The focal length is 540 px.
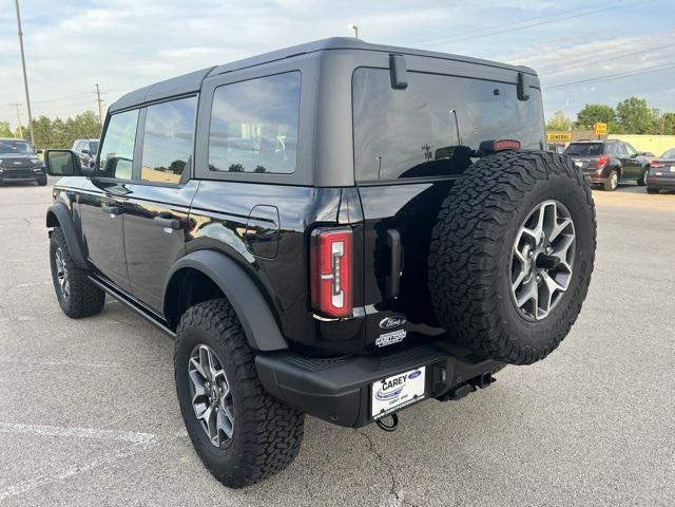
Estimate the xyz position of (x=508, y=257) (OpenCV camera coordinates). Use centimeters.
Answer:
(69, 1, 218)

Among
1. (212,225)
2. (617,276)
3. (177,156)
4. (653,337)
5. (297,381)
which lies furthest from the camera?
(617,276)

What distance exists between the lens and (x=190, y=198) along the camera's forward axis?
283 centimetres

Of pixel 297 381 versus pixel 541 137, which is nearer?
pixel 297 381

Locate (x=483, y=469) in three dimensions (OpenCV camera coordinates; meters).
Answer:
(0.72, 1.07, 2.67)

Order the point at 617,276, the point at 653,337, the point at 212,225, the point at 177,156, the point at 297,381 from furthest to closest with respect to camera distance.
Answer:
the point at 617,276
the point at 653,337
the point at 177,156
the point at 212,225
the point at 297,381

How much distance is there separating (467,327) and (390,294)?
13.5 inches

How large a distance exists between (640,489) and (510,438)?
0.64 m

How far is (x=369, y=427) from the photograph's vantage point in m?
3.10

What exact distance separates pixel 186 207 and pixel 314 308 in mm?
1097

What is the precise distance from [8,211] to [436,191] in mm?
13423

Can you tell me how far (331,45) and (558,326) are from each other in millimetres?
1605

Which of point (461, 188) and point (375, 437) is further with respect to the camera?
point (375, 437)

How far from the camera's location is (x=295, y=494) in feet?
8.20

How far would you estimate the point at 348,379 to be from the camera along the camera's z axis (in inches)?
82.1

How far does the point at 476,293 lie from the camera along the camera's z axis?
2123 millimetres

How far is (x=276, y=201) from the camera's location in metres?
2.27

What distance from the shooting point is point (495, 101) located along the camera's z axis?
2836 mm

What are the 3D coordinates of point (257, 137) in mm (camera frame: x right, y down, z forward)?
(-371, -538, 2512)

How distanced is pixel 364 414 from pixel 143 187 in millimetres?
2109

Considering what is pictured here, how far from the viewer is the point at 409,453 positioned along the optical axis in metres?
2.82

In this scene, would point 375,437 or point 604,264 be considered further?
point 604,264

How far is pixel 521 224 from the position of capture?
7.32 feet
